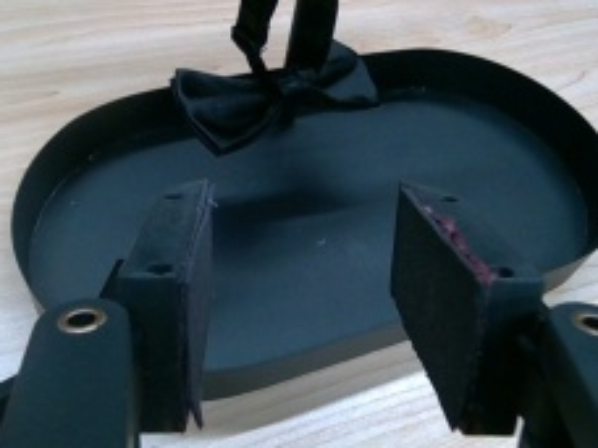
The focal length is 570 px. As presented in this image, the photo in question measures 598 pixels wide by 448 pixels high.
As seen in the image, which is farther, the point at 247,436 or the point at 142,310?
the point at 247,436

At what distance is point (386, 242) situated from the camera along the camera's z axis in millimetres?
284

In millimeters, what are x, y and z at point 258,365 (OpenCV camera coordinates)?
(-15, 51, 207)

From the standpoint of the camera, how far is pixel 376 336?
0.23 metres

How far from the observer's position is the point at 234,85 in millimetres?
242

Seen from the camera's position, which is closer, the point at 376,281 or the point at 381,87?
the point at 376,281

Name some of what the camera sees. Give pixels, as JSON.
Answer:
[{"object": "black fabric bow tie", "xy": [271, 100]}]

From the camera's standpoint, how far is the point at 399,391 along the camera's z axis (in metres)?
0.24

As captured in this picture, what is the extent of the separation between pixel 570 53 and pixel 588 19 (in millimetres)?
59

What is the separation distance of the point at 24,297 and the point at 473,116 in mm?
271

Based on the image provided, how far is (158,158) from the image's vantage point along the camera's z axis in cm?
29.2

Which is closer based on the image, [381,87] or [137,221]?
[137,221]

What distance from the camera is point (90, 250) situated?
253 millimetres

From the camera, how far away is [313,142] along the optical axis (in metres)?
0.32

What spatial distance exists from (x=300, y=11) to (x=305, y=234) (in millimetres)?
103

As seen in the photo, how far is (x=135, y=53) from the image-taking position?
1.127ft

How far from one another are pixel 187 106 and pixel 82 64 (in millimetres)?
145

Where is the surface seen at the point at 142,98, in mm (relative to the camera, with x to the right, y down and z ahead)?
(-79, -63, 278)
